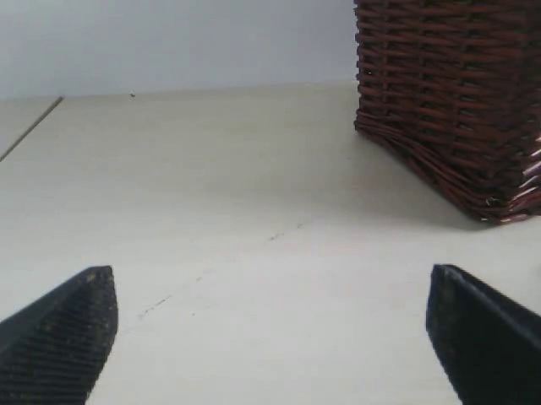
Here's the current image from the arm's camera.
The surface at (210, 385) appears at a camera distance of 0.273 m.
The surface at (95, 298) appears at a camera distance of 0.106 m.
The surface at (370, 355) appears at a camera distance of 0.281 m.
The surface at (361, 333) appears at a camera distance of 0.295 m.
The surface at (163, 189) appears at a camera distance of 0.456 m.
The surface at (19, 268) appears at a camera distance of 0.373 m.
